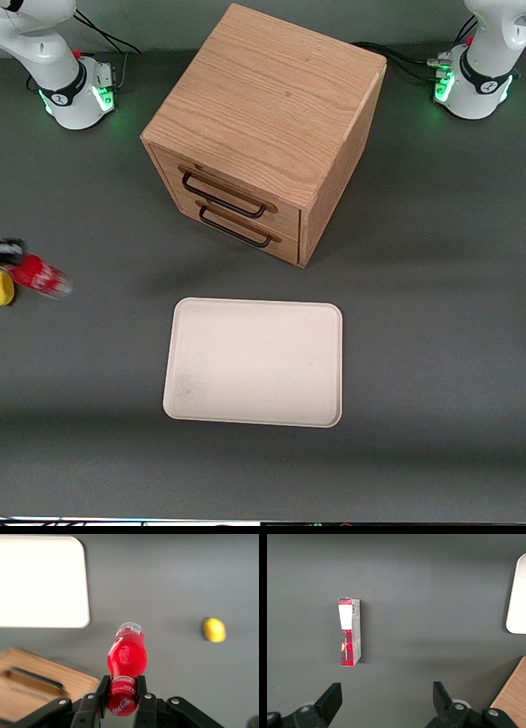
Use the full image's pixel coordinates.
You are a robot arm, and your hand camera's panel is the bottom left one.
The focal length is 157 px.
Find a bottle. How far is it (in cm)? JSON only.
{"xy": [126, 655], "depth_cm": 17.3}
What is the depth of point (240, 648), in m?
0.57
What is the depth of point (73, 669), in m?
0.58
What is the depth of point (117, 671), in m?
0.16
